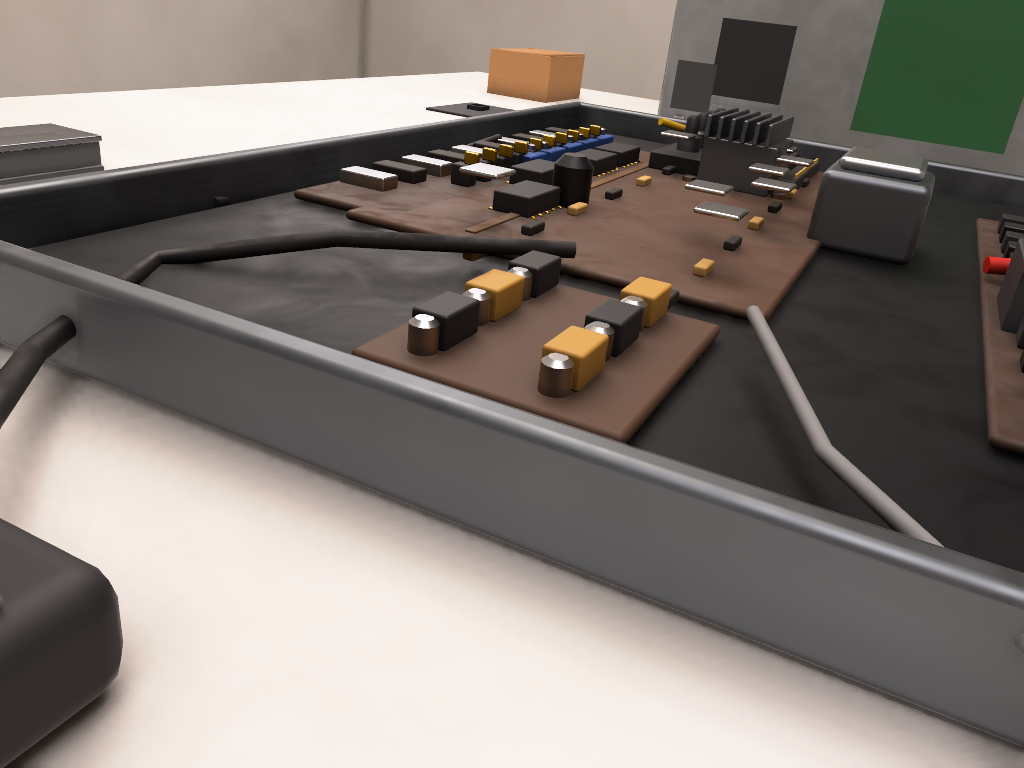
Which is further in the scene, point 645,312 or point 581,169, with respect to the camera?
point 581,169

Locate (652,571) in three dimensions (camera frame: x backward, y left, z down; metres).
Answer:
(-0.303, -0.051, 0.068)

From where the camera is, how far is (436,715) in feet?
0.828

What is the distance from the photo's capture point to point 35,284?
16.18 inches

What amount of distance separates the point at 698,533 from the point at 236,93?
4.326ft

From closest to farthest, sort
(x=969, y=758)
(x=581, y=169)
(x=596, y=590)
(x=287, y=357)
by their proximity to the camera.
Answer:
1. (x=969, y=758)
2. (x=596, y=590)
3. (x=287, y=357)
4. (x=581, y=169)

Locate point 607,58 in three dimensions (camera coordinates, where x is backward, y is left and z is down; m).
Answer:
(-2.909, -0.334, -1.137)

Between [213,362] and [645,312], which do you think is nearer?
[213,362]

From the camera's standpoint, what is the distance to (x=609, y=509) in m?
0.302

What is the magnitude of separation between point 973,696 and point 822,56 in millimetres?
1223

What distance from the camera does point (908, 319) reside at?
59.8 cm

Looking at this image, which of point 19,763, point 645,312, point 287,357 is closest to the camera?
point 19,763

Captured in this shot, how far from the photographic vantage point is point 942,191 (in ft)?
3.658

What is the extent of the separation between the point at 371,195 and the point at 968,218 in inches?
27.58

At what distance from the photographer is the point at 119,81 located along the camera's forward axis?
2403mm

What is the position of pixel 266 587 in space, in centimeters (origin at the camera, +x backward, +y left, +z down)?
(-29.6, 8.7, 7.2)

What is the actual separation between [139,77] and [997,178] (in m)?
2.301

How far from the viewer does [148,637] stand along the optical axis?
26.9 centimetres

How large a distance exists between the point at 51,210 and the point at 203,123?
604 millimetres

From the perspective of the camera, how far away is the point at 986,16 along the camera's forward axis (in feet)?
3.830

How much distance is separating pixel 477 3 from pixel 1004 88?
226.5cm

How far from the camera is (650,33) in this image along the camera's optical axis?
2.816 meters

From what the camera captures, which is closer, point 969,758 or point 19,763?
point 19,763
